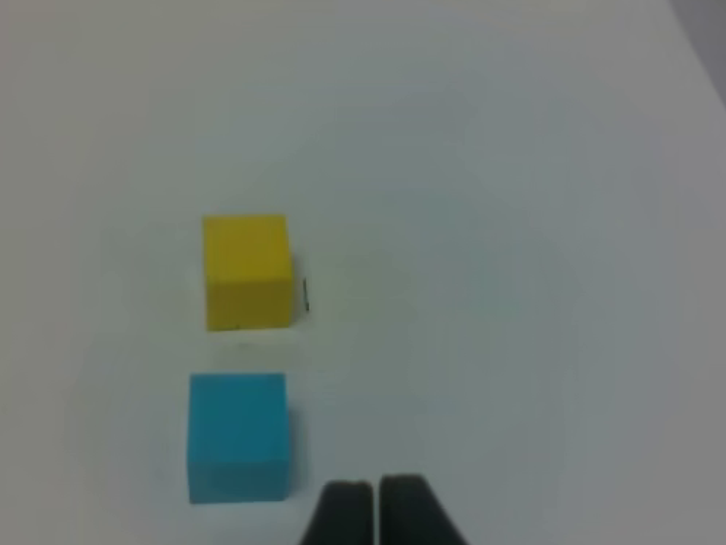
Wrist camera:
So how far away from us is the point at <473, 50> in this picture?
That's 572 mm.
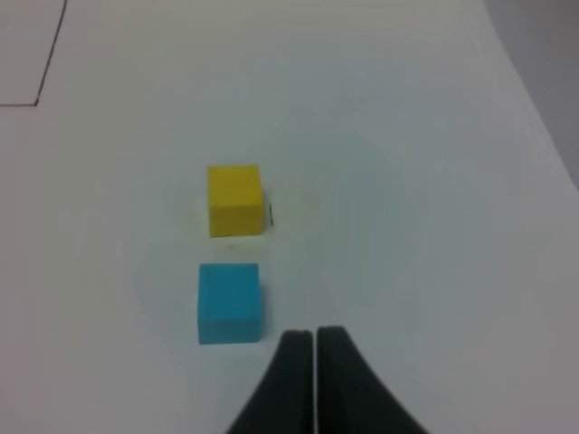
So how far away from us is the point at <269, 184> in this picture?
That's 450 mm.
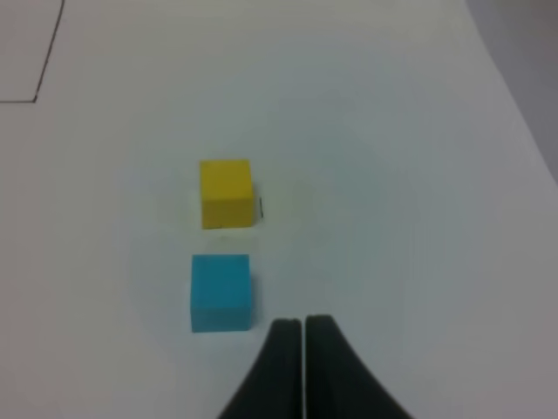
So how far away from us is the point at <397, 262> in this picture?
That's 406 mm.
